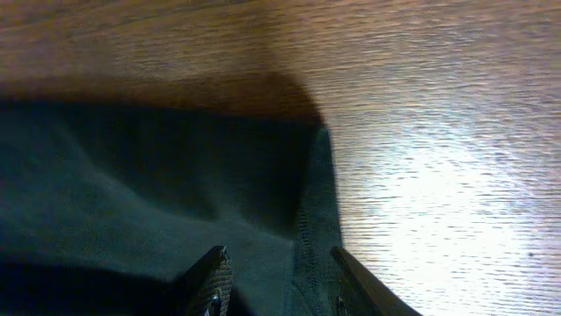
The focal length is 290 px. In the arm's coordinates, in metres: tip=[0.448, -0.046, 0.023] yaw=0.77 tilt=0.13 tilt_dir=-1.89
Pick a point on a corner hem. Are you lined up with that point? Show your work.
Corner hem: pixel (308, 219)
Where the gripper would land: (285, 209)
Error right in the image: about 0.010 m
Error up in the image: about -0.006 m
Image right, in the arm's axes = (cos(yaw), sin(yaw)) = (cos(0.77), sin(0.77)) = (0.718, 0.696)
Image up, in the arm's axes = (-sin(yaw), cos(yaw)) = (-0.696, 0.718)
Move = error right * image right + error up * image up = 0.010 * (0.718, 0.696) + (-0.006) * (-0.696, 0.718) = (0.011, 0.003) m
New position = tip + move = (0.448, -0.046) + (0.011, 0.003) = (0.459, -0.043) m
Distance to move = sqrt(0.011^2 + 0.003^2) = 0.011 m
Lined up (within 0.02 m)? 0.011 < 0.02, so yes
